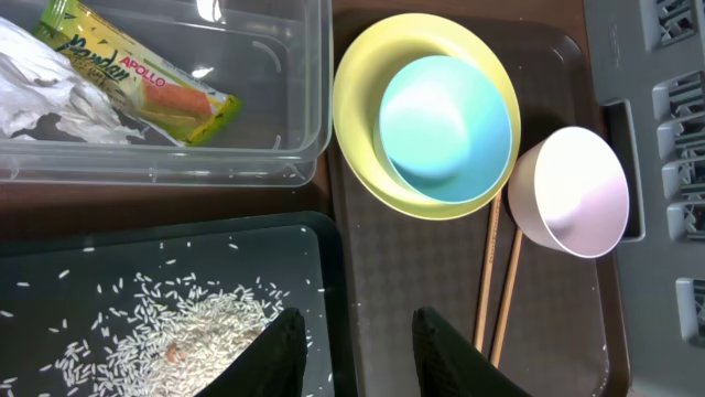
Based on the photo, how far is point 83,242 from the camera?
24.0 cm

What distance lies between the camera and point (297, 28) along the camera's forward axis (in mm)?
305

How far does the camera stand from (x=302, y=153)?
0.642 ft

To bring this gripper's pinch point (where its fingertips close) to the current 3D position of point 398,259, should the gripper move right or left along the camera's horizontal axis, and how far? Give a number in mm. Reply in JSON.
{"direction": "right", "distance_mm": 39}

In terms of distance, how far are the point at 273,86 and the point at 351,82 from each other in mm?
66

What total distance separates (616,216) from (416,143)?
0.662 ft

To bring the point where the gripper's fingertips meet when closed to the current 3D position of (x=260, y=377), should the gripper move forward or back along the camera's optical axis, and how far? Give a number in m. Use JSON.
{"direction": "back", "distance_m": 0.029}

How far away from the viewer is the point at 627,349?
37.0 centimetres

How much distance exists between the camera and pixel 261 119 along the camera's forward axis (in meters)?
0.288

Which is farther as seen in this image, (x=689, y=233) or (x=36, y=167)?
(x=689, y=233)

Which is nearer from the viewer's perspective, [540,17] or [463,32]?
[463,32]

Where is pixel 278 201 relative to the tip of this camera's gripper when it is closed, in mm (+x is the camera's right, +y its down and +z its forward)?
(-61, -32, 194)

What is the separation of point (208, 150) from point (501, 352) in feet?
1.036

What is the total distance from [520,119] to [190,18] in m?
0.320

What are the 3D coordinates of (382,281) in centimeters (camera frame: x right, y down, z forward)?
(2.4, 7.1, 30.9)

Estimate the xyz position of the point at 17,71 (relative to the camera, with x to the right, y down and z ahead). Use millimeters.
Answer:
(-201, -76, 211)

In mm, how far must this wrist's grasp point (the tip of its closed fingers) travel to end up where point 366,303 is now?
215

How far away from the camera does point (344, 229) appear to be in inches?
11.87

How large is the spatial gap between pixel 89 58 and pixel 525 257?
40.2cm

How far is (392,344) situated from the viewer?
30.6 centimetres

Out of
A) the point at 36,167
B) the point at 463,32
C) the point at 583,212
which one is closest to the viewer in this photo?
the point at 36,167

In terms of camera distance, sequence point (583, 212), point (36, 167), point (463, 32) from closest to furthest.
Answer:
point (36, 167) < point (463, 32) < point (583, 212)

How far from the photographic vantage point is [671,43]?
0.334m

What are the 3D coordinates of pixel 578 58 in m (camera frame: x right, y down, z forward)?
(0.250, -0.156, 0.396)

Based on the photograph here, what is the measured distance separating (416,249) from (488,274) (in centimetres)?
7.7

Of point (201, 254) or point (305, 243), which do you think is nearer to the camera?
point (201, 254)

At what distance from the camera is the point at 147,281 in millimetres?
255
